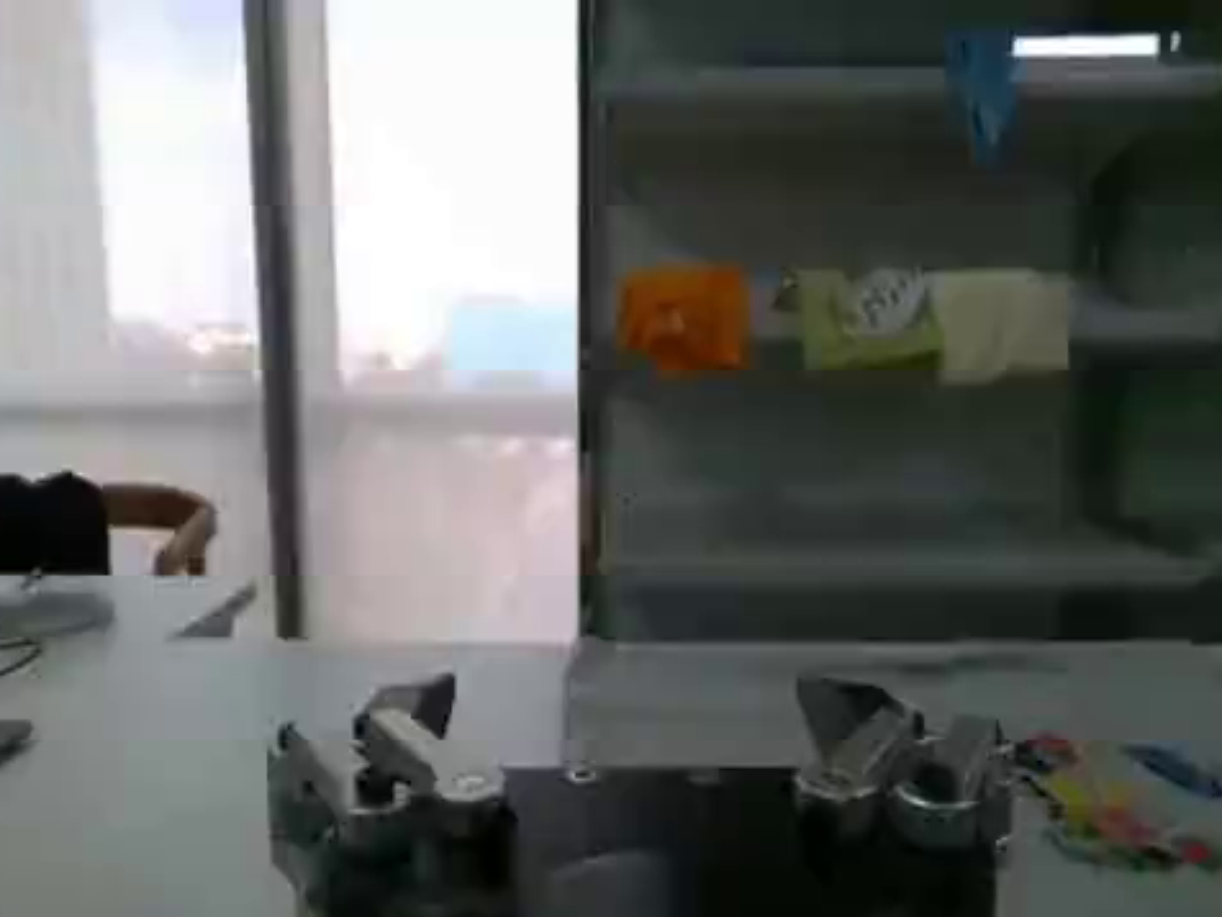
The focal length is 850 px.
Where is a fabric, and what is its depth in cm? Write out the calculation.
Position in the image: (686, 306)
Edge pixels: (622, 319), (748, 319)
Span in pixels = 748 - 622 = 126 px
Real span: about 17.9 cm
Distance = focal length * real span / span in pixels = 850 * 17.9 / 126 = 120.8 cm
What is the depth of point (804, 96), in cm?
123.8
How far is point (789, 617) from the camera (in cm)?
161.1
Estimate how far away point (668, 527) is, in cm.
144.8
